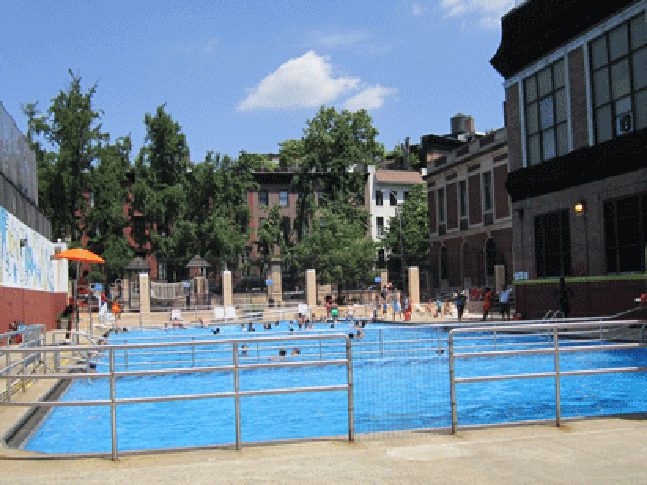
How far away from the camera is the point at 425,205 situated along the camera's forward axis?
68.5m

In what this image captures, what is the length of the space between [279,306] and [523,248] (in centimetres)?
1792

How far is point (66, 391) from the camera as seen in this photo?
1356 cm

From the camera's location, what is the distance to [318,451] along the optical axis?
697cm

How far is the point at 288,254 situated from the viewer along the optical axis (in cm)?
6477

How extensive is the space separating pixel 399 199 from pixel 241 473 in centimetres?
7293

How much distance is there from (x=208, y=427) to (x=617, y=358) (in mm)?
7130

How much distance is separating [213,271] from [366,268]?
11505 millimetres

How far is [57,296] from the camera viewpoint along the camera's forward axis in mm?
37541

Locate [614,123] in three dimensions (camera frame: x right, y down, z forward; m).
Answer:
(10.29, -4.19, 25.36)

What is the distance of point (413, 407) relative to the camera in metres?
10.7

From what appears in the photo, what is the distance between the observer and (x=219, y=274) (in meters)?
49.5

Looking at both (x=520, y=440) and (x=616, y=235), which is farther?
(x=616, y=235)

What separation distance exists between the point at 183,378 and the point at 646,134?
17567 mm

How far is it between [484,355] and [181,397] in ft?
11.3

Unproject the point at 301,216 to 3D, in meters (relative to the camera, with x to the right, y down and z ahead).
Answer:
(-2.21, -2.55, 69.85)

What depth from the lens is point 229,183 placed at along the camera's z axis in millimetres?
59381

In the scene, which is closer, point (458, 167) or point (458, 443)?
point (458, 443)

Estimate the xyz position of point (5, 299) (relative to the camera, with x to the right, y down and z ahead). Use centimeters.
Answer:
(-1085, 196, 2357)

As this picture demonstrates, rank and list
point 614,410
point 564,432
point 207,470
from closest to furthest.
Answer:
point 207,470 → point 564,432 → point 614,410

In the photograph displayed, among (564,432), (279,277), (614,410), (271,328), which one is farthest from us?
(279,277)

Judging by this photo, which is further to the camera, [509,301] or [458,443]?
[509,301]

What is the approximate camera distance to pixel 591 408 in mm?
12865
